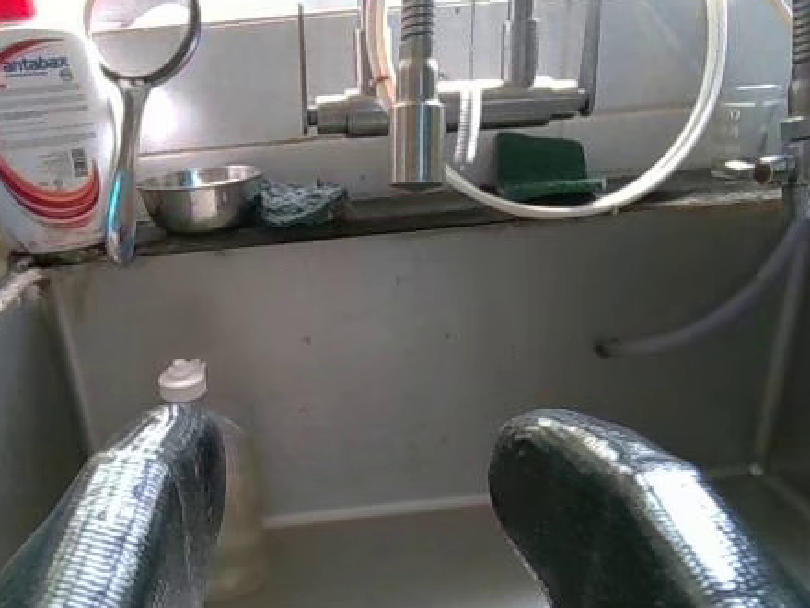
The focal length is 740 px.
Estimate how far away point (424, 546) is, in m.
0.545
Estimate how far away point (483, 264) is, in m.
0.508
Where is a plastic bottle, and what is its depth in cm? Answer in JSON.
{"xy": [37, 126], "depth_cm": 44.7}
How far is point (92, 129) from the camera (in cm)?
45.9
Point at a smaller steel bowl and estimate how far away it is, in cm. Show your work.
Location: (205, 199)
Endpoints: (146, 206), (258, 194)
Apparent span = √((258 - 146)² + (206 - 194)²) = 113 px
True span ≈ 7.3 cm
Distance from the camera = focal length · true span / apparent span = 740 · 7.3 / 113 = 47.8 cm
